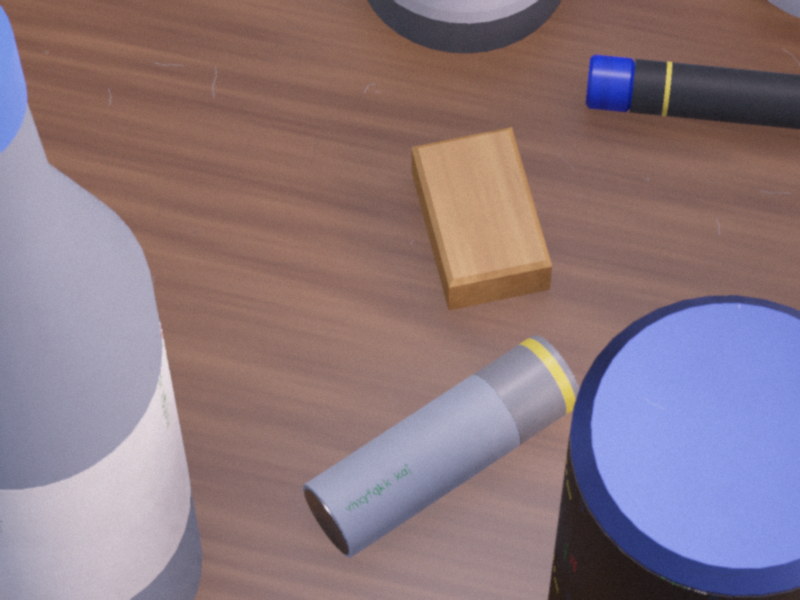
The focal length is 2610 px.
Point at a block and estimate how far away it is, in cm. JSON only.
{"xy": [480, 218], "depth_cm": 66.5}
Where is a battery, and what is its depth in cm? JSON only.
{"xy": [441, 445], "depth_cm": 63.1}
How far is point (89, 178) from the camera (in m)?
0.69
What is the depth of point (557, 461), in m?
0.65
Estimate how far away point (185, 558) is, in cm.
61.1
